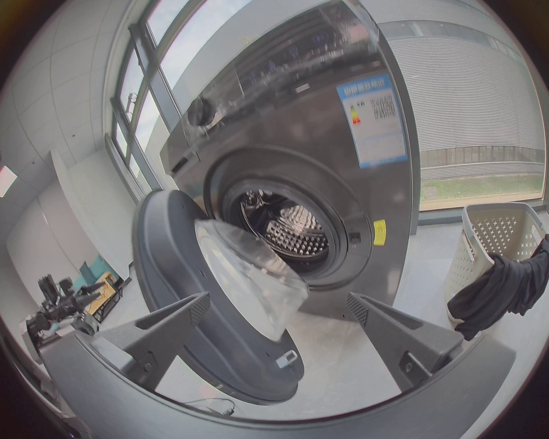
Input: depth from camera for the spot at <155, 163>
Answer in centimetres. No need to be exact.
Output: 169 centimetres, roughly.
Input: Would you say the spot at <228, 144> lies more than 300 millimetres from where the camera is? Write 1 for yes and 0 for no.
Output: 0
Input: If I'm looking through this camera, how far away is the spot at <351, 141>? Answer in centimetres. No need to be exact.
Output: Maybe 16 centimetres.
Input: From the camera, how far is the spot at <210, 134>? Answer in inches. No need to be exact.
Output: Roughly 10 inches from the viewpoint.
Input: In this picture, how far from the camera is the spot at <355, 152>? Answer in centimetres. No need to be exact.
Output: It's roughly 17 centimetres from the lens.
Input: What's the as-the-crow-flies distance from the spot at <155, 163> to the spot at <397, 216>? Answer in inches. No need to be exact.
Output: It comes to 100 inches.
